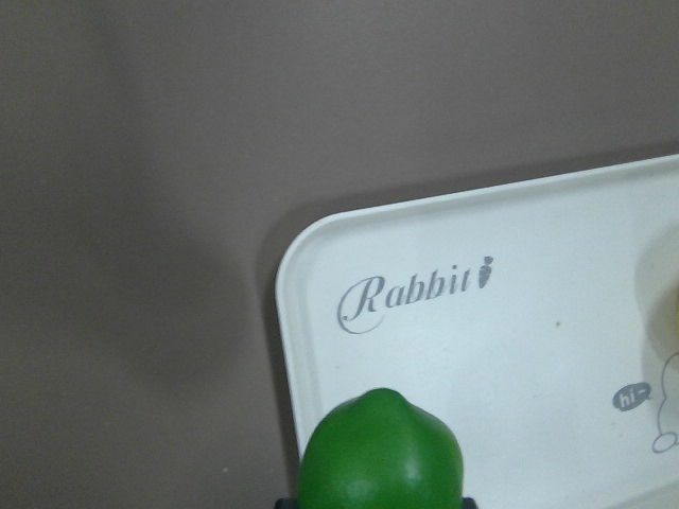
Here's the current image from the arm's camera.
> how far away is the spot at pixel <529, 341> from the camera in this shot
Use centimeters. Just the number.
27.6
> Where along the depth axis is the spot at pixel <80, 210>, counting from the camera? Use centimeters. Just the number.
21.3
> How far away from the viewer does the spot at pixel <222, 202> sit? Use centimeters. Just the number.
22.7
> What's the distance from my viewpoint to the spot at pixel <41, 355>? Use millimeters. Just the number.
216
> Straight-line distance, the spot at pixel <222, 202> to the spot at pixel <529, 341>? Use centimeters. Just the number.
18.3
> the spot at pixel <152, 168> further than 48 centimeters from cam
no
